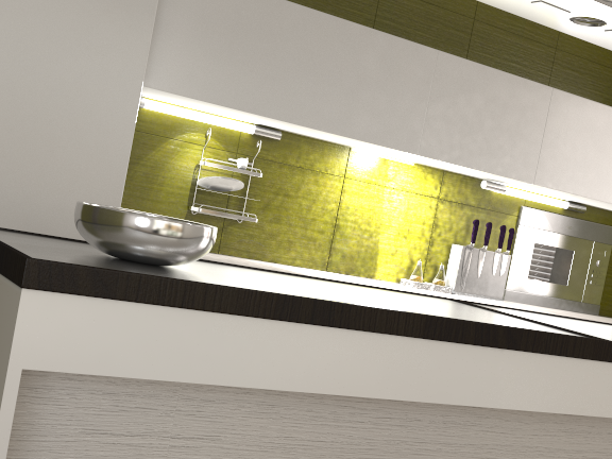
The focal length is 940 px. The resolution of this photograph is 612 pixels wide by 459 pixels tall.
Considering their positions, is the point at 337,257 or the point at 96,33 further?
the point at 337,257

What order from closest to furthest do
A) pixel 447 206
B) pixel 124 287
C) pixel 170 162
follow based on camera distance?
pixel 124 287 < pixel 170 162 < pixel 447 206

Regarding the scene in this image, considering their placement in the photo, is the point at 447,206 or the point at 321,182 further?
the point at 447,206

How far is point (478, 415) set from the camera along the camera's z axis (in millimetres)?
2448

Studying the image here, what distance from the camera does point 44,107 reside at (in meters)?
2.95

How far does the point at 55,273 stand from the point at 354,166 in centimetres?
254

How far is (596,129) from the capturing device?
14.1 ft

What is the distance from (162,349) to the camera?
1770 mm

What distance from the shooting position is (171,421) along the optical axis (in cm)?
202

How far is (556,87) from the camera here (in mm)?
4605

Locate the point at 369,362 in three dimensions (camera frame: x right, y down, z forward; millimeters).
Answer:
(135, 286, 2008)

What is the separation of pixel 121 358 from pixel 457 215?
2871mm

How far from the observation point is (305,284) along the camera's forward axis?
2.37 meters

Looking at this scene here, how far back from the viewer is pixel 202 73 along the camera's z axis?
3.34 meters

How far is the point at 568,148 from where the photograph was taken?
4238mm

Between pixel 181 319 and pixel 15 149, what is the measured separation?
1.38 m

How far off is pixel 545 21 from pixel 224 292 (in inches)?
57.7

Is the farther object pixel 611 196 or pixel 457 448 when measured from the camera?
pixel 611 196

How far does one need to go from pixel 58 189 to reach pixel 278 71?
954 mm

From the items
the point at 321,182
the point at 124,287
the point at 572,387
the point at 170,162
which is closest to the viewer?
the point at 124,287

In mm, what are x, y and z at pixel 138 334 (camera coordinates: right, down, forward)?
(-310, 194, 1743)

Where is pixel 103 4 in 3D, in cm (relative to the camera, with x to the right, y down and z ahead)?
(-64, -71, 301)

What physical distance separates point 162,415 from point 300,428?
1.15 feet
